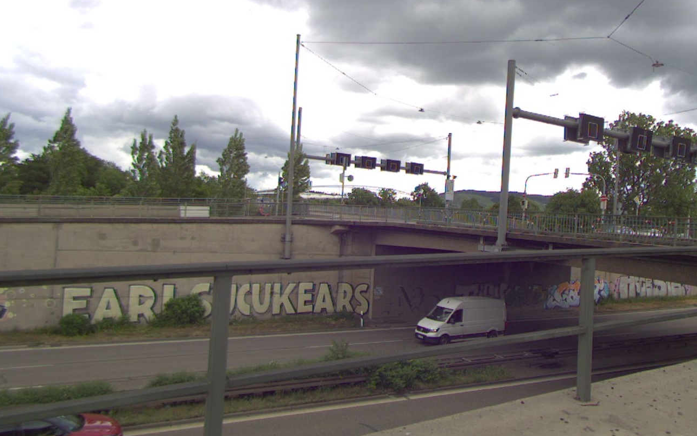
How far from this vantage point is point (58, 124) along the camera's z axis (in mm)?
39538

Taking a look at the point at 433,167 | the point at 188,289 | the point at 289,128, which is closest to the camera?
the point at 188,289

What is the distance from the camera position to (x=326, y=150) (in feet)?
186

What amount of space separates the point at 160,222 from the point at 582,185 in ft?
194

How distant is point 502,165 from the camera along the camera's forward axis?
24.6m

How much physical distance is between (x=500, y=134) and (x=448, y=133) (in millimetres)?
39750

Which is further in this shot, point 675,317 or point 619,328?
point 675,317

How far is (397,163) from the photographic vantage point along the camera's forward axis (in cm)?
5983

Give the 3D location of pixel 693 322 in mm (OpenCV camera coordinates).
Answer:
(27067, 7906, 40561)

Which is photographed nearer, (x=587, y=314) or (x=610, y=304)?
(x=587, y=314)

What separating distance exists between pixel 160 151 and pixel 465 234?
102ft

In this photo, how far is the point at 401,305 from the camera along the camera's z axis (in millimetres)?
39791

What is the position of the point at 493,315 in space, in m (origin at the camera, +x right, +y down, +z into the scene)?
(8.82, 5.68, 32.14)

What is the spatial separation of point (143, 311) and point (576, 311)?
3358 cm

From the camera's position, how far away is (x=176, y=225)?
3265 cm

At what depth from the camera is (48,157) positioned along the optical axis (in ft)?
129

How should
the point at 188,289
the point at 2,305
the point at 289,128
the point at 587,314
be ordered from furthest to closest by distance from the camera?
the point at 587,314, the point at 289,128, the point at 188,289, the point at 2,305

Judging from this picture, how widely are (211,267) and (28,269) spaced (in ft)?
30.9

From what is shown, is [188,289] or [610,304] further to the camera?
[610,304]

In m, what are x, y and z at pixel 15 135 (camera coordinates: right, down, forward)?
(-26.62, -6.40, 44.42)

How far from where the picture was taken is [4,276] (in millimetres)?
28914

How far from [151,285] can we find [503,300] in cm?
2118

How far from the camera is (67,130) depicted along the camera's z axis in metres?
39.4
